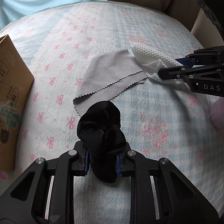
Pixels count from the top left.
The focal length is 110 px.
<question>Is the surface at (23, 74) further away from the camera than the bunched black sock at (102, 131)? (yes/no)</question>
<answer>Yes</answer>
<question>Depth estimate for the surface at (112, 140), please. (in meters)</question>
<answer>Around 0.089 meters</answer>
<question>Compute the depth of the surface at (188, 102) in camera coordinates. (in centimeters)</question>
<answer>Around 14.7 centimeters</answer>
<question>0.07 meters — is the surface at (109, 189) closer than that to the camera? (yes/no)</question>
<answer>No</answer>
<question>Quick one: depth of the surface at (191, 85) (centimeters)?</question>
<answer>Around 9.5 centimeters</answer>
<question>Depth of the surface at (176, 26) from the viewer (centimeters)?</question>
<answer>Around 27.6 centimeters</answer>
